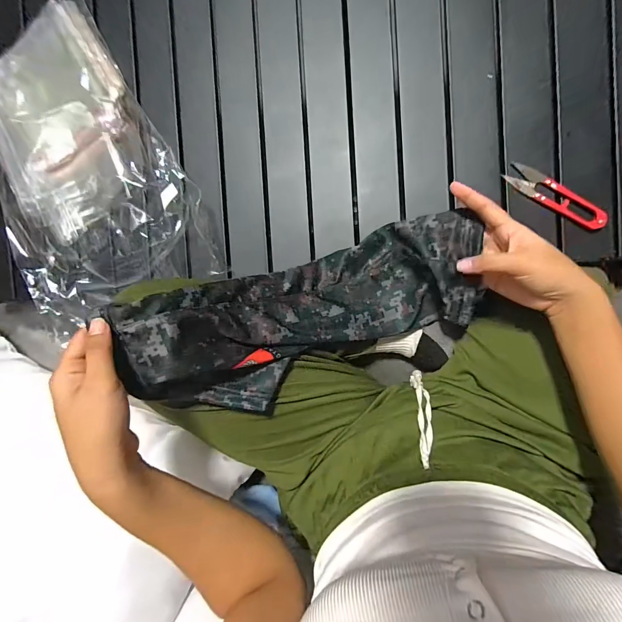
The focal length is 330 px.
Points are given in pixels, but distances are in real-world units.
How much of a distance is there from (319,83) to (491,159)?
234mm

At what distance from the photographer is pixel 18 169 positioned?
1.523 ft

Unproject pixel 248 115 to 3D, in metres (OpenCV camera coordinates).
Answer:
(-0.082, -0.259, 0.434)

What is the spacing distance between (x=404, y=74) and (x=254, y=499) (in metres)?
0.589

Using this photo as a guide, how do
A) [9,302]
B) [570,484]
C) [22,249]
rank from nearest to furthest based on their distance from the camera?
[570,484], [22,249], [9,302]

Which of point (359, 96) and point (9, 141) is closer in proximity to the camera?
point (359, 96)

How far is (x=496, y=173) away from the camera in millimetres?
393

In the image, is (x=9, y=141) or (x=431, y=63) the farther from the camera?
(x=9, y=141)

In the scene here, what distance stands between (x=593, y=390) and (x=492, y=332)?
0.113m

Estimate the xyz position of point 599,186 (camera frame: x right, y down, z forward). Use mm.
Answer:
(328, -142, 374)

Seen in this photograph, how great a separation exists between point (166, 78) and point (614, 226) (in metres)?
0.587

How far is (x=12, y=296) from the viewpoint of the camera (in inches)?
20.97

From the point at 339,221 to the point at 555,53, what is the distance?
0.308 meters

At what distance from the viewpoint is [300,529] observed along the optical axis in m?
0.400

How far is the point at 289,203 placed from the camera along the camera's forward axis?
0.431m

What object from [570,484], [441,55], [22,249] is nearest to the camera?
[570,484]

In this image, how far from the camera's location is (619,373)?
0.295m

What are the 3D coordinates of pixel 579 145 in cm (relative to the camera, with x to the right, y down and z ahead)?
(30.7, -19.0, 37.6)

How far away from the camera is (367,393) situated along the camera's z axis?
0.436 m

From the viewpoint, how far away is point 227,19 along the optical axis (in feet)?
1.401

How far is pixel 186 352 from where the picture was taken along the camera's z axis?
0.298 meters

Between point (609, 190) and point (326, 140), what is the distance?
33.3cm

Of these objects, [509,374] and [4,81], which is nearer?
[509,374]
